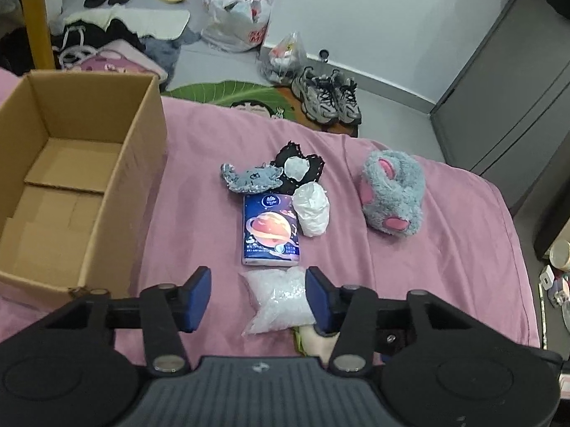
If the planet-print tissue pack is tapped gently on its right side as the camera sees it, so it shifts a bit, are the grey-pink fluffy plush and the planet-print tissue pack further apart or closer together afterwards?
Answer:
Further apart
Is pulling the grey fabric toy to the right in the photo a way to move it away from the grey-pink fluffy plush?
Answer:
No
